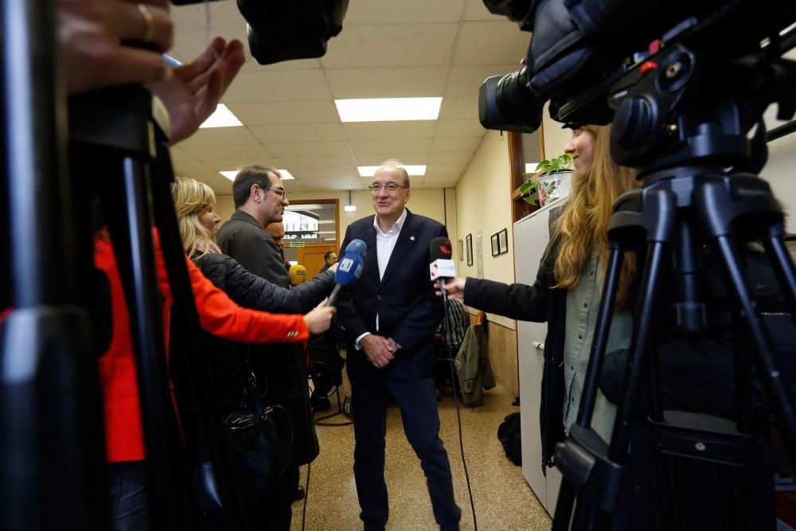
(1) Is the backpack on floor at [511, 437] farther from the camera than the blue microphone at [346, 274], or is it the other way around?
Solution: the backpack on floor
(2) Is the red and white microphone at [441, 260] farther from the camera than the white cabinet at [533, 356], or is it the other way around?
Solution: the white cabinet
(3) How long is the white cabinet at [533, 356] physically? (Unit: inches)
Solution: approx. 58.1 inches
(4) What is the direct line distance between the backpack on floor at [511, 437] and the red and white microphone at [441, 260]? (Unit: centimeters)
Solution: approx. 159.3 centimeters
